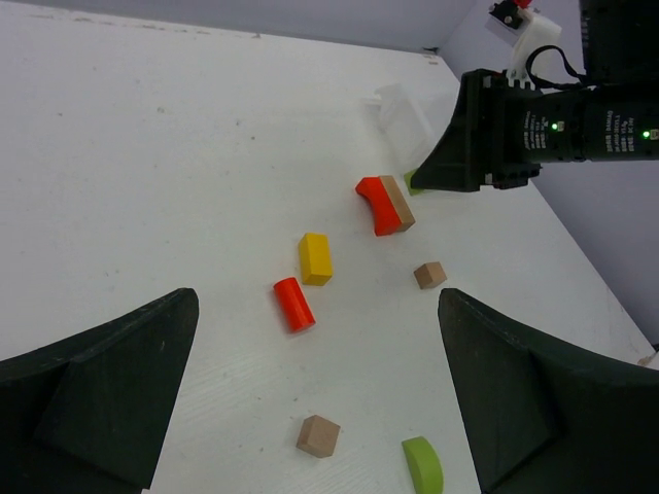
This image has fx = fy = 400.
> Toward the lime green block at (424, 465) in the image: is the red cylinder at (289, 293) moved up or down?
down
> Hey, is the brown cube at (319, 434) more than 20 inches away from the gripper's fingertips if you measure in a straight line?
No.
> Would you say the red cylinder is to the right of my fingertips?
No.
